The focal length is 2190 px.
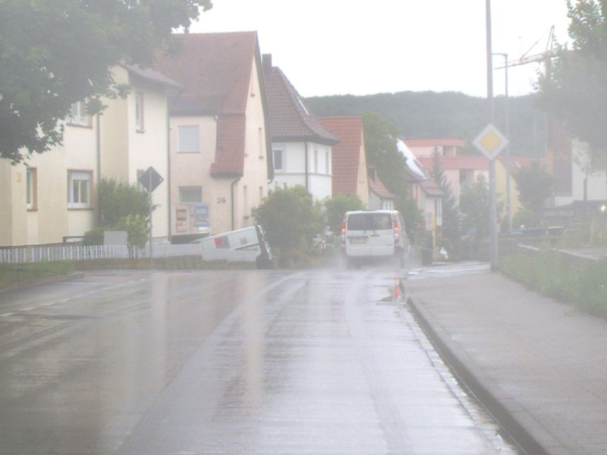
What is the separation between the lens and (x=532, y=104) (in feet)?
148

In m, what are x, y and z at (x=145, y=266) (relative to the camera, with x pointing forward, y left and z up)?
(60.15, 4.34, -1.07)

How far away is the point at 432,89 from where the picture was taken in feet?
149

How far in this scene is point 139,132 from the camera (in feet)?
256

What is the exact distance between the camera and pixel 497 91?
4525 centimetres

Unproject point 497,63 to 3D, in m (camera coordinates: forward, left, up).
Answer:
(45.16, -4.01, 3.36)

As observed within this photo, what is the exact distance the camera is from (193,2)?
139 ft

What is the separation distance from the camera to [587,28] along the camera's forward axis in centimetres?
4794

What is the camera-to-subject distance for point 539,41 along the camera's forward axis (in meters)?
45.0

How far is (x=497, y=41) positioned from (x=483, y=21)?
1.73 ft

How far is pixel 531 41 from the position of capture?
45.0 meters

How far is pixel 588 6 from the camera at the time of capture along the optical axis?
47.8 m

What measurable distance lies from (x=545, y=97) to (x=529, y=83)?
1.48 feet

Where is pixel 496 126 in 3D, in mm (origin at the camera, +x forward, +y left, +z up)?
(45171, -3982, 2068)
